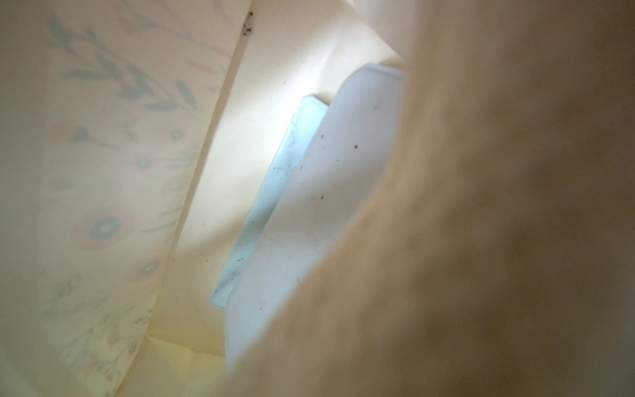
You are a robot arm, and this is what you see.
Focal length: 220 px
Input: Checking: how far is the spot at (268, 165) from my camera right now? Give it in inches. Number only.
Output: 6.5
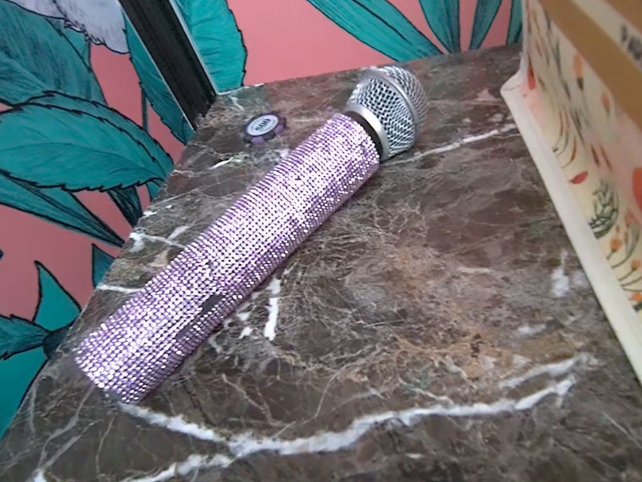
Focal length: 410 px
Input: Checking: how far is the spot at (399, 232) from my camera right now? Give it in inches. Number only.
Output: 9.5
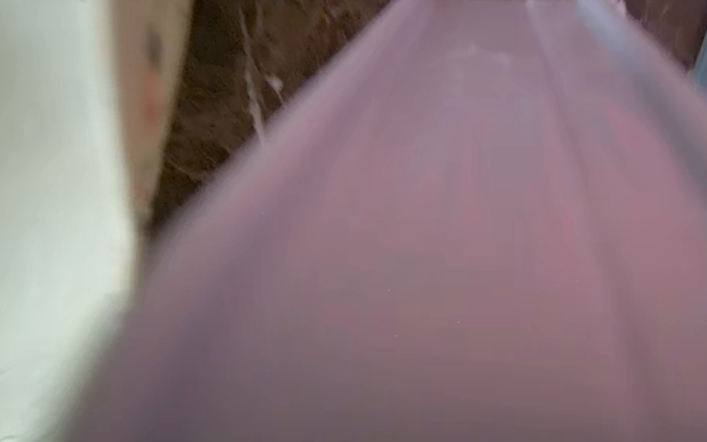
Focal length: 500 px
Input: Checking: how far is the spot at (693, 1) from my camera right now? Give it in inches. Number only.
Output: 10.8
